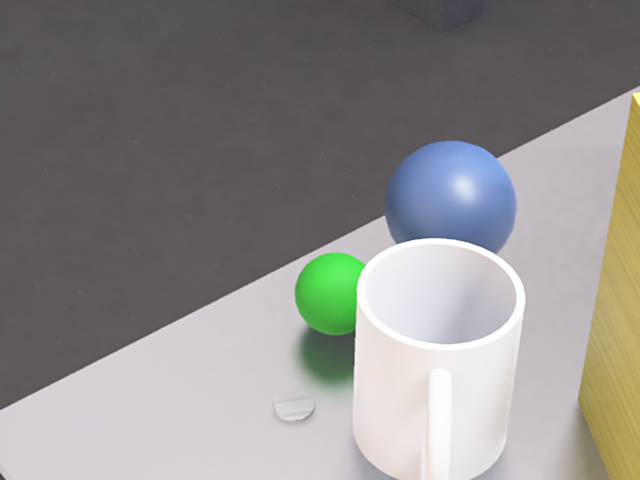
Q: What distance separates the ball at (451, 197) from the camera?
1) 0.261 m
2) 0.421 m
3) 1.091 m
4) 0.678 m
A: 4
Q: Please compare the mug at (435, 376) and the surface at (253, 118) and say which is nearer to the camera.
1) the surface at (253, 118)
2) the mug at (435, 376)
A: 2
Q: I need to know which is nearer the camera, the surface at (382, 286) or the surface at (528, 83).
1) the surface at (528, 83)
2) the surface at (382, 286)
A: 2
